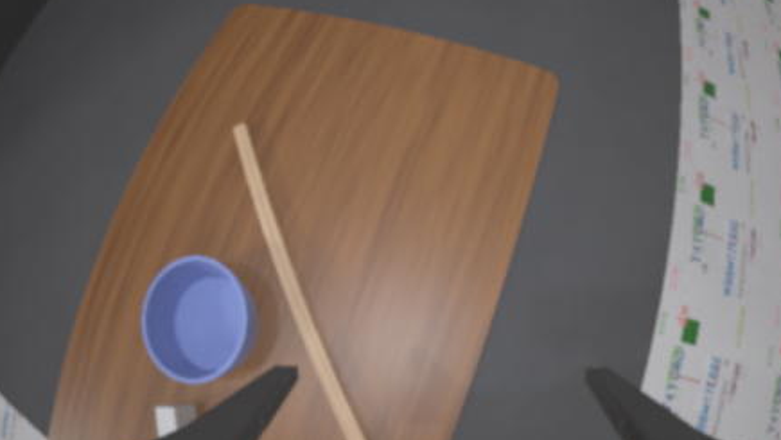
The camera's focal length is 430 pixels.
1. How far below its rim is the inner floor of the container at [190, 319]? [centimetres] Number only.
2.5
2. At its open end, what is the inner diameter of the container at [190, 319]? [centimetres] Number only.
6.3
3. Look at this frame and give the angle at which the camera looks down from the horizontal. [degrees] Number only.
71
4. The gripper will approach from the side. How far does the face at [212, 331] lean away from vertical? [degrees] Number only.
90
